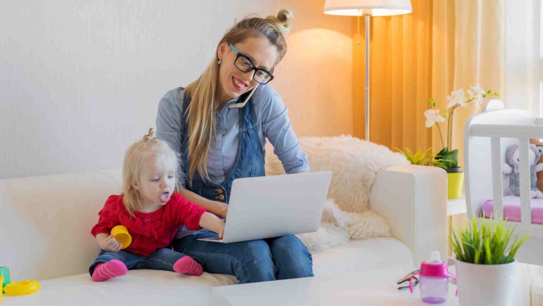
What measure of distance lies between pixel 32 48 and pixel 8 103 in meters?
0.21

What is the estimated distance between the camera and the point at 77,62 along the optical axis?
2.30 metres

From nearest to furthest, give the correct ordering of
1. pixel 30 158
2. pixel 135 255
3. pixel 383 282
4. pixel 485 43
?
pixel 383 282
pixel 135 255
pixel 30 158
pixel 485 43

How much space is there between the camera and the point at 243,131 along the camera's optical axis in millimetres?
2059

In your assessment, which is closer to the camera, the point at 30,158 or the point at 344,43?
the point at 30,158

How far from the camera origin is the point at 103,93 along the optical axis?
238 cm

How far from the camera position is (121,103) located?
243 centimetres

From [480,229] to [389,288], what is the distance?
11.8 inches

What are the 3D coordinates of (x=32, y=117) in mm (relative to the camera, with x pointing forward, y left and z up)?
(2207, 820, 121)

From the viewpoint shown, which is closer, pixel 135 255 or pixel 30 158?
pixel 135 255

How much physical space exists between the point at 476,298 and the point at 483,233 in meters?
0.12

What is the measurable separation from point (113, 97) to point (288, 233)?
99cm

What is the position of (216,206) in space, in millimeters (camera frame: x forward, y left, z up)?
(1932, 166, -160)

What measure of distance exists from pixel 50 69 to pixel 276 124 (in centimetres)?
82

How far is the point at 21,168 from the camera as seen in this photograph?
220cm

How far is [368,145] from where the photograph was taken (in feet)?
8.27

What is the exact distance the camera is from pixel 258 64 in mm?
1919

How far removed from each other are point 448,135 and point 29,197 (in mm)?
1758

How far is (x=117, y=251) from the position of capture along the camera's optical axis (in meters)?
1.81

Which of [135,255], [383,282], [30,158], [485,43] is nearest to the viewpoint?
[383,282]

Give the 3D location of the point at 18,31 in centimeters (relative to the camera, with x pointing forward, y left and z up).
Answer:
(214, 84, 40)

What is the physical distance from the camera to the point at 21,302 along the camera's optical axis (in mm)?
1564

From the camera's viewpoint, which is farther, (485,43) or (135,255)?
(485,43)
